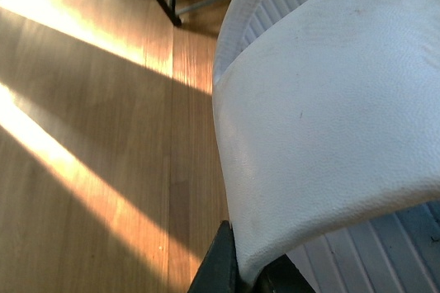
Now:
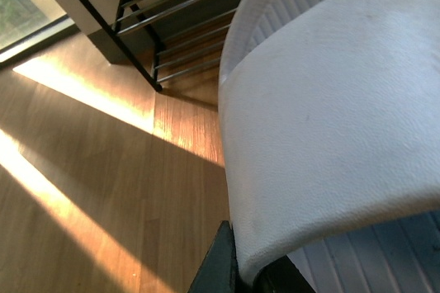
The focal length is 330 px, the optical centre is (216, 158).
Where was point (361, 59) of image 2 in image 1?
moved
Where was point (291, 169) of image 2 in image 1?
moved
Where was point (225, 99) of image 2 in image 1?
moved
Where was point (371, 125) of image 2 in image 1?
moved
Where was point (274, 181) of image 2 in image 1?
moved
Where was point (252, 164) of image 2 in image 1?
moved
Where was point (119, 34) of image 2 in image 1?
out of view
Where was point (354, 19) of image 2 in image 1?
moved
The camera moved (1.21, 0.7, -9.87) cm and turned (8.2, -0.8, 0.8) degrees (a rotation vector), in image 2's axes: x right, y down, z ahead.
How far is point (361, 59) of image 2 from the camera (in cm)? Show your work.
Same point in image 1: it moved, so can't triangulate
Estimated depth ≈ 7.0 cm
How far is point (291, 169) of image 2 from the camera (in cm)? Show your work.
Same point in image 1: it moved, so can't triangulate
Estimated depth ≈ 7.1 cm
